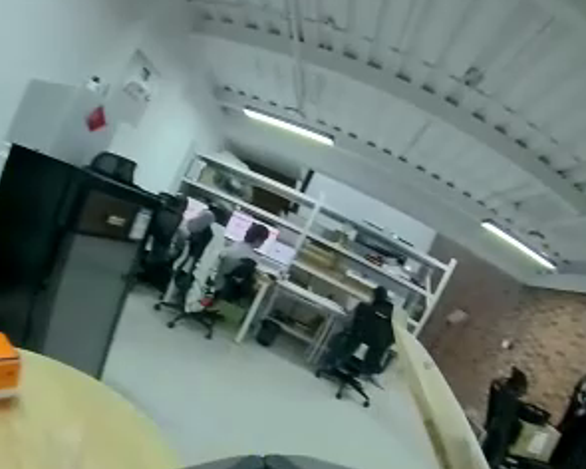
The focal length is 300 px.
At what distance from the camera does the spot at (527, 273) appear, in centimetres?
607.8cm
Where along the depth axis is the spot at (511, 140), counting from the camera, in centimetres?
363.8cm
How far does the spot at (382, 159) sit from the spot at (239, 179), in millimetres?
2895mm
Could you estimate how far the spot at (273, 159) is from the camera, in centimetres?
664.4cm
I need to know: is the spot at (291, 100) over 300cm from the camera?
Yes
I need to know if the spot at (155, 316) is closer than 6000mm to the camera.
Yes
